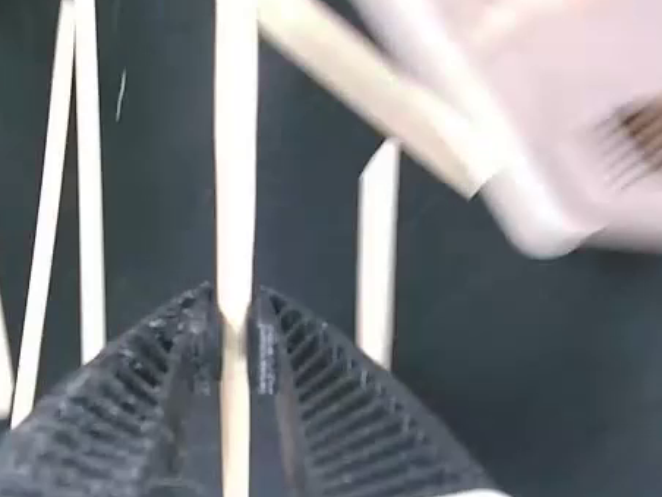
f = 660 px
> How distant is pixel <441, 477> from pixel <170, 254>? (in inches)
5.9 inches
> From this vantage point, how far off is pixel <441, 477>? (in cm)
9.0 centimetres
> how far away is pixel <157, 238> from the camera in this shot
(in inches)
8.6 inches
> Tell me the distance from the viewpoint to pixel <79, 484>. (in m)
0.083 metres
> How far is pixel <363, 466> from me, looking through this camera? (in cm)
9.2 centimetres
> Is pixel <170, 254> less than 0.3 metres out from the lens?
yes
